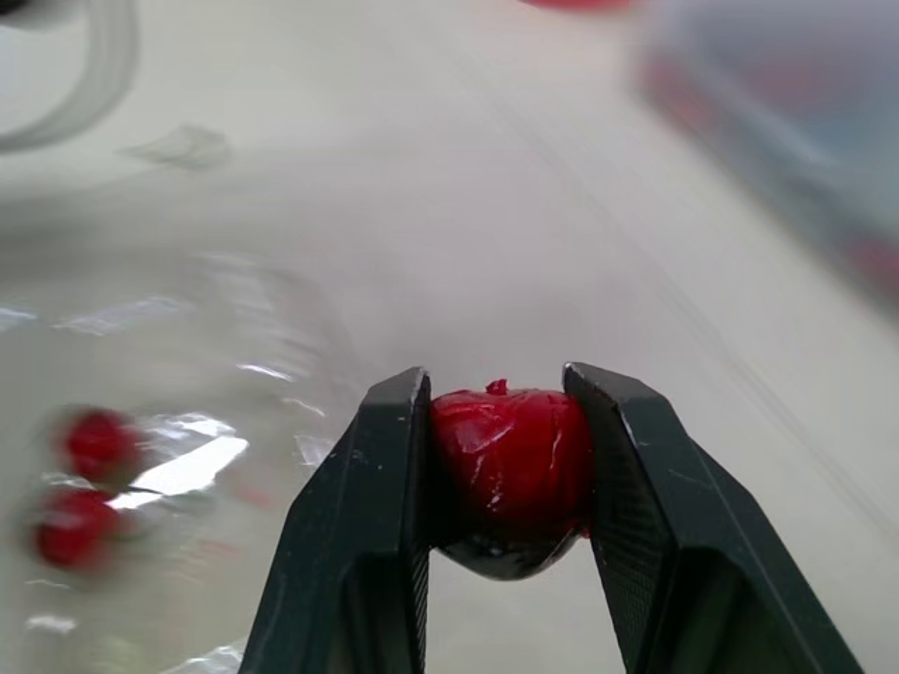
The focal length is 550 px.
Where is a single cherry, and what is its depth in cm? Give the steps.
Position in the image: (510, 464)
Edges: (512, 391), (512, 579)
Size in the image = 579 - 391 = 188 px
True size: about 2.8 cm
Depth = focal length * true size / size in the image = 550 * 2.8 / 188 = 8.2 cm
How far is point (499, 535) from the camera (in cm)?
7.6
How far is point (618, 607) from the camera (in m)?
0.07
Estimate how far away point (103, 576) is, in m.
0.22
